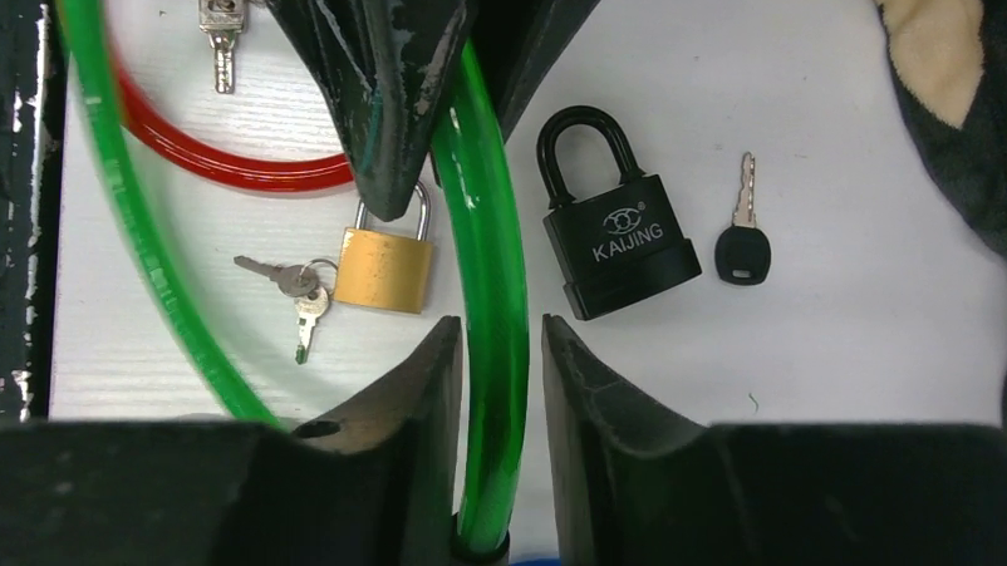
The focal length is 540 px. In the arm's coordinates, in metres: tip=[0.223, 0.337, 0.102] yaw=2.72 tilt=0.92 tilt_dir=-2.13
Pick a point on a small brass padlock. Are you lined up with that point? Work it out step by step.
Small brass padlock: at (383, 269)
Going straight down, the gripper lands at: (502, 327)
Error right in the image ~ -0.036 m
Error up in the image ~ 0.018 m
Image right, in the arm's axes = (cos(yaw), sin(yaw)) = (cos(2.72), sin(2.72)) = (-0.912, 0.409)
Image up, in the arm's axes = (-sin(yaw), cos(yaw)) = (-0.409, -0.912)
Move = error right * image right + error up * image up = -0.036 * (-0.912, 0.409) + 0.018 * (-0.409, -0.912) = (0.025, -0.031) m
New position = tip + move = (0.223, 0.337) + (0.025, -0.031) = (0.248, 0.306) m
Length of the move = sqrt(0.025**2 + (-0.031)**2) = 0.040 m
Lined up (within 0.02 m)? 0.040 >= 0.02, so no
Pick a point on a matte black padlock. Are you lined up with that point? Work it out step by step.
Matte black padlock: at (619, 246)
Going straight down, the gripper lands at: (502, 327)
Error right in the image ~ 0.059 m
Error up in the image ~ 0.027 m
Image right, in the arm's axes = (cos(yaw), sin(yaw)) = (cos(2.72), sin(2.72)) = (-0.912, 0.409)
Image up, in the arm's axes = (-sin(yaw), cos(yaw)) = (-0.409, -0.912)
Move = error right * image right + error up * image up = 0.059 * (-0.912, 0.409) + 0.027 * (-0.409, -0.912) = (-0.065, 0.000) m
New position = tip + move = (0.223, 0.337) + (-0.065, 0.000) = (0.158, 0.337) m
Length of the move = sqrt((-0.065)**2 + 0.000**2) = 0.065 m
Lined up (within 0.02 m)? 0.065 >= 0.02, so no
